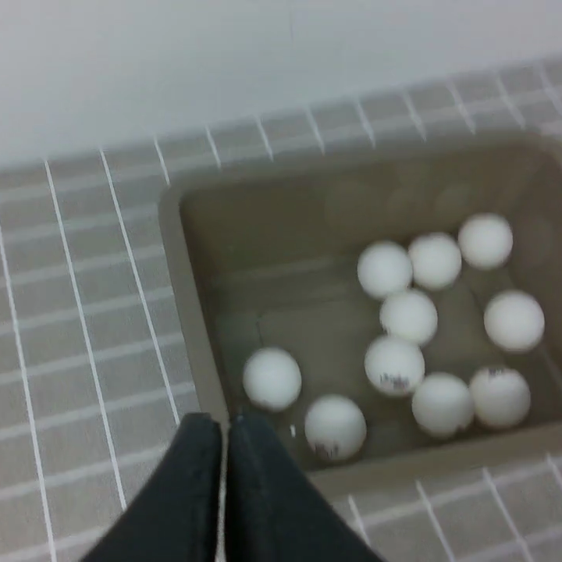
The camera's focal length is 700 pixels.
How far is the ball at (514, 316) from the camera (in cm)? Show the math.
Real size ≈ 4.7 cm
Edge pixels: (514, 290), (514, 352)
Apparent size = 352 - 290 = 62 px
Depth = focal length × real size / apparent size = 700 × 4.7 / 62 = 53.1 cm
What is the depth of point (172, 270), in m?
0.459
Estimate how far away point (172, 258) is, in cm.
46.2
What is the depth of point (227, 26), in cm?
54.0
